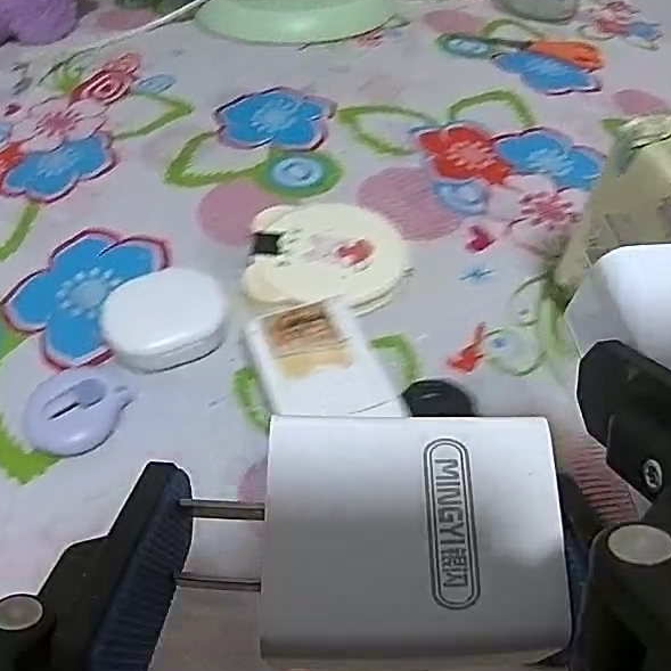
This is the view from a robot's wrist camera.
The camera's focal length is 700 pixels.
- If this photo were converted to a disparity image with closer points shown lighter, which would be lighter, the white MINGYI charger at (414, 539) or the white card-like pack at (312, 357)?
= the white MINGYI charger
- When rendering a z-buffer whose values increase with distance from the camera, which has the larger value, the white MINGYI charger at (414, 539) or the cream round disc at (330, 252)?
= the cream round disc
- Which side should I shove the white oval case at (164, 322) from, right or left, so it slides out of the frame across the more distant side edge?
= left
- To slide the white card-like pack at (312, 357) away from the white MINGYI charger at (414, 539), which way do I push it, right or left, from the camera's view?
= left
